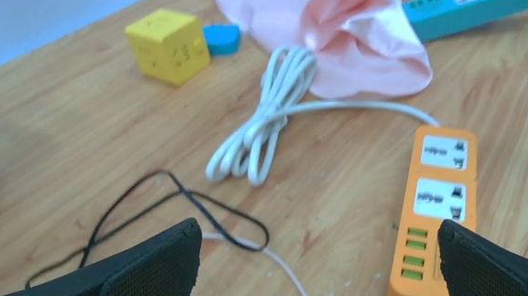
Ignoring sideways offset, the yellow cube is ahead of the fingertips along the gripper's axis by 11.6 inches.
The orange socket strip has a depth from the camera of 10.8 inches.
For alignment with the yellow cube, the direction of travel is left.
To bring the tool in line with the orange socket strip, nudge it right.
